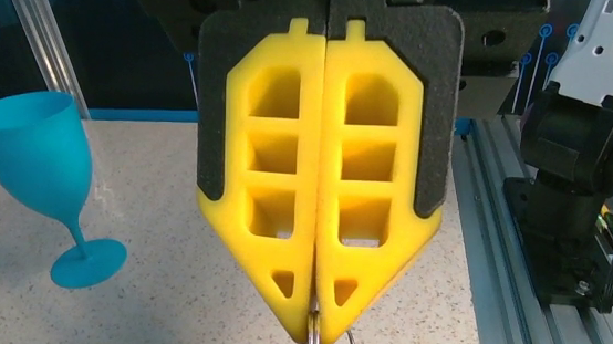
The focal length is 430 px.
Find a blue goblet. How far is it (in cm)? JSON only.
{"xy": [29, 138], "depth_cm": 32.1}
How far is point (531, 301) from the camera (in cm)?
37.3
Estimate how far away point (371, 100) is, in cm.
8.8
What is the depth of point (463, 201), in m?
0.502
